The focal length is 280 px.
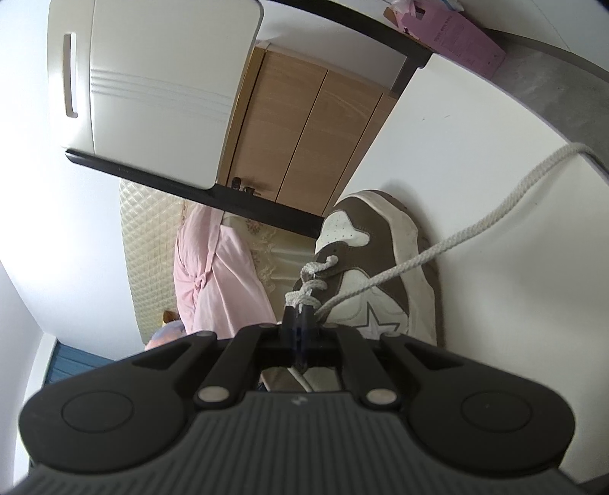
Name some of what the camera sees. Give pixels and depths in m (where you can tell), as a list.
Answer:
- pink garment (217, 274): 0.726 m
- shoelace (305, 299)
- long strand (455, 239)
- quilted panel (152, 236): 1.238 m
- sneaker (381, 244)

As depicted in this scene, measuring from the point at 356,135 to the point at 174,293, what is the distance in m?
1.33

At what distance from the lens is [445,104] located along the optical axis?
8.08 inches

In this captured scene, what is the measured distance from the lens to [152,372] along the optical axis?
0.199 ft

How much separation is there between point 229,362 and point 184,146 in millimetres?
373

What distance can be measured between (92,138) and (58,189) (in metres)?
1.25

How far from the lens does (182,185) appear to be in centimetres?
42.4

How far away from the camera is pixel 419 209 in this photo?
22.7 cm

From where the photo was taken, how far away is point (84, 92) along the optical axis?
0.957ft

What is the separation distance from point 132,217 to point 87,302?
4.099 feet

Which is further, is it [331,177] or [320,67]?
[331,177]

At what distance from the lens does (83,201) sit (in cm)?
119.8

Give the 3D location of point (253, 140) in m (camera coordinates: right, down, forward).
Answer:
(-0.109, -0.260, 0.665)

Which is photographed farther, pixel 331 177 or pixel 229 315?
pixel 331 177

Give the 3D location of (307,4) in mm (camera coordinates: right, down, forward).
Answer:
(10, -245, 211)

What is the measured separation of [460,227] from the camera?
17.7cm

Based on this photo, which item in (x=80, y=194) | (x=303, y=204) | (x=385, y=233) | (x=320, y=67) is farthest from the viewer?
(x=80, y=194)

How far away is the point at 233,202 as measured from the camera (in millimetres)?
442
